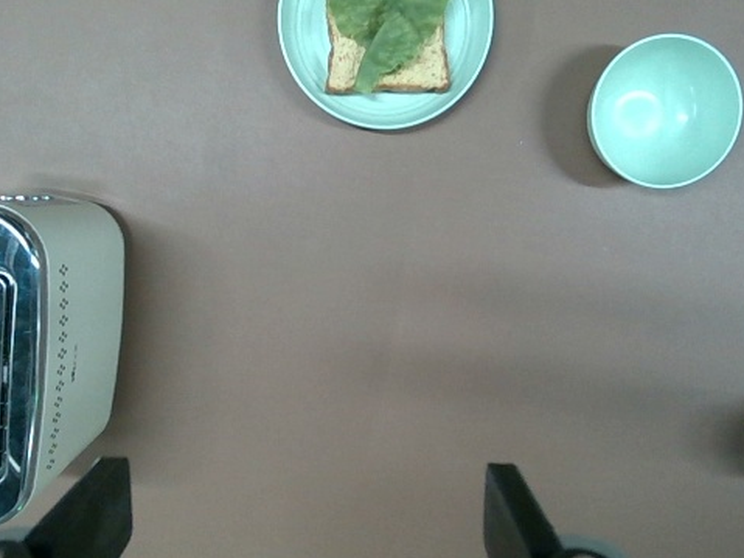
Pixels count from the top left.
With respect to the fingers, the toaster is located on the left.
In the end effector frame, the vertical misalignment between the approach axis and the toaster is 3.3 centimeters up.
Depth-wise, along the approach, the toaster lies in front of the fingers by 26.8 centimeters.
